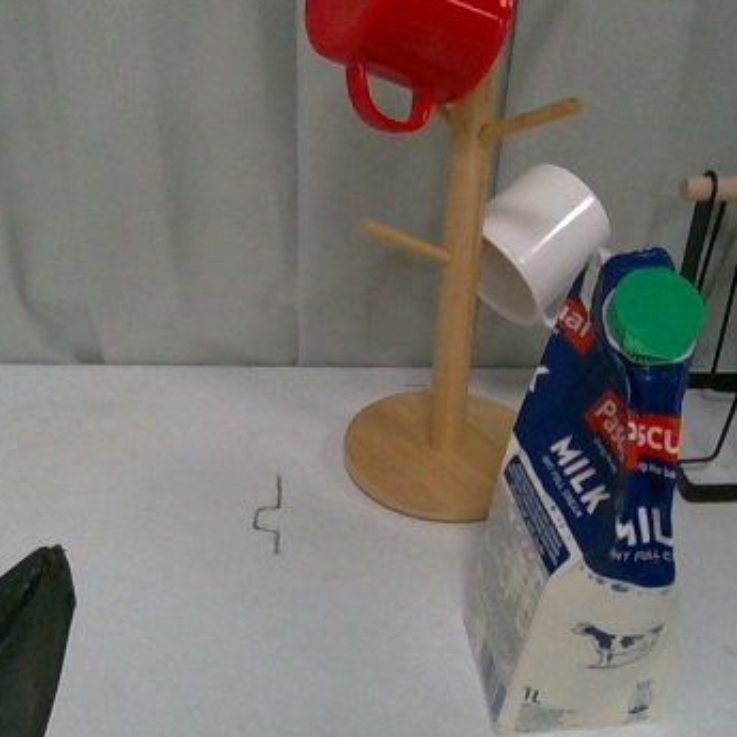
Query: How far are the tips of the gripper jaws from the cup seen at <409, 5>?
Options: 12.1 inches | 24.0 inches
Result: 12.1 inches
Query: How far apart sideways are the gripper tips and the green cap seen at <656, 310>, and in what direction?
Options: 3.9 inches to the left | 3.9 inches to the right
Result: 3.9 inches to the right
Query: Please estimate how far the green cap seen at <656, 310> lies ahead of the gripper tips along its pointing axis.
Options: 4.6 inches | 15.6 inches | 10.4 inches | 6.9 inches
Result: 6.9 inches
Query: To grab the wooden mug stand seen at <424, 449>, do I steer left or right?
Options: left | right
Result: right
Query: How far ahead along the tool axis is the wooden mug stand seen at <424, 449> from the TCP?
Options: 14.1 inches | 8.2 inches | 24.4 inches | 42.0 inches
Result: 14.1 inches
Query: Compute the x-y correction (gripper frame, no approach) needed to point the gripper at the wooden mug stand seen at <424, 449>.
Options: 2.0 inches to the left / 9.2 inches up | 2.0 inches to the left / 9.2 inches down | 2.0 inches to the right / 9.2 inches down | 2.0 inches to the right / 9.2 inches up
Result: 2.0 inches to the right / 9.2 inches down
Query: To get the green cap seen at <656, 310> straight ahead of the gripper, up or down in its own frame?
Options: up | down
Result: down
